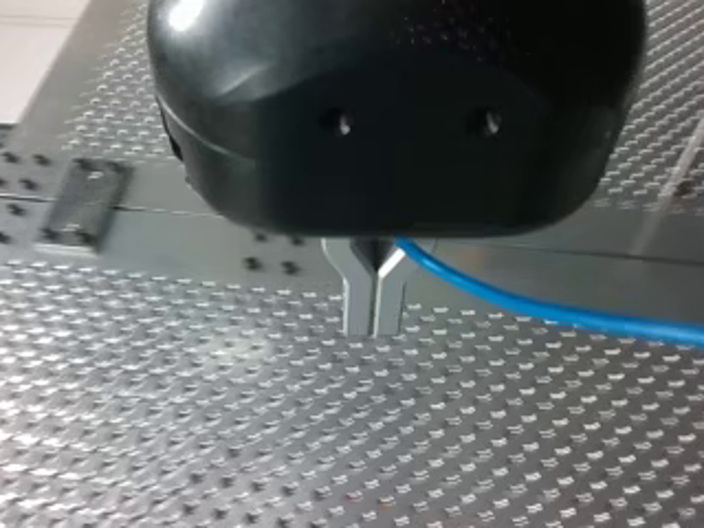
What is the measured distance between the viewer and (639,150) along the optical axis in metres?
0.605

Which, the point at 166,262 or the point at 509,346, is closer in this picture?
the point at 509,346

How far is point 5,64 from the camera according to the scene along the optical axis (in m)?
1.821

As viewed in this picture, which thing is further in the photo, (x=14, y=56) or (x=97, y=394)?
(x=14, y=56)

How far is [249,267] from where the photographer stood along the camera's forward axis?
525mm

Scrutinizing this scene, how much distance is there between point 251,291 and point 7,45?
1745 millimetres

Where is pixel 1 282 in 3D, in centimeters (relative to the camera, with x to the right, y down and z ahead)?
(-27.6, 1.5, 51.7)

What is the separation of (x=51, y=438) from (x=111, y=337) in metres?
0.082

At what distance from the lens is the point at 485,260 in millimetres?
530

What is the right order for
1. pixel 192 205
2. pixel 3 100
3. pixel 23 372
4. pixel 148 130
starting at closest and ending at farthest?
pixel 23 372 → pixel 192 205 → pixel 148 130 → pixel 3 100

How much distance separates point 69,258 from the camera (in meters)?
0.531

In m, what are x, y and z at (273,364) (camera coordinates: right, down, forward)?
(-0.056, 0.072, 0.473)

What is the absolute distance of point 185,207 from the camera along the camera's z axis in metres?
0.564

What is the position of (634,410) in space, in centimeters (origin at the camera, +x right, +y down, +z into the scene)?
(18.8, 9.8, 45.3)

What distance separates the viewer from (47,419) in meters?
0.447

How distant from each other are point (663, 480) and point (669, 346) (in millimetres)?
102

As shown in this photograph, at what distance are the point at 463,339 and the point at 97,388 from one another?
0.263m

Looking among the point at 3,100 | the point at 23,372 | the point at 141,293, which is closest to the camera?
the point at 23,372

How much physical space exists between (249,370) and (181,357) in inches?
2.01

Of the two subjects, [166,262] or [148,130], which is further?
[148,130]

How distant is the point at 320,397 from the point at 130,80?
397 mm

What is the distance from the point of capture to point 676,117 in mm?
631

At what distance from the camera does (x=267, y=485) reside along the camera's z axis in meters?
0.421
